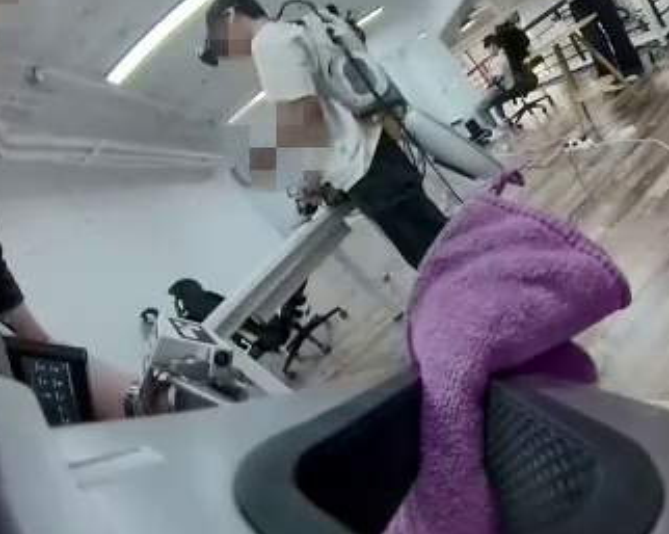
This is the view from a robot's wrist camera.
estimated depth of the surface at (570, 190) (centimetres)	129
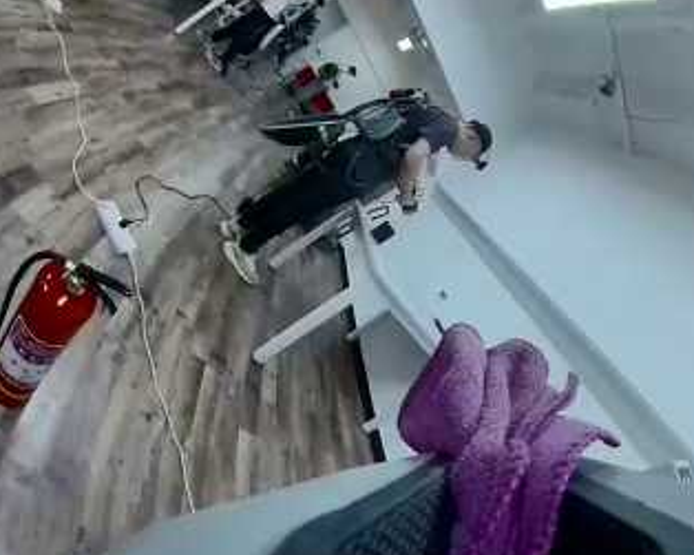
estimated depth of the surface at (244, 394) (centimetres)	145
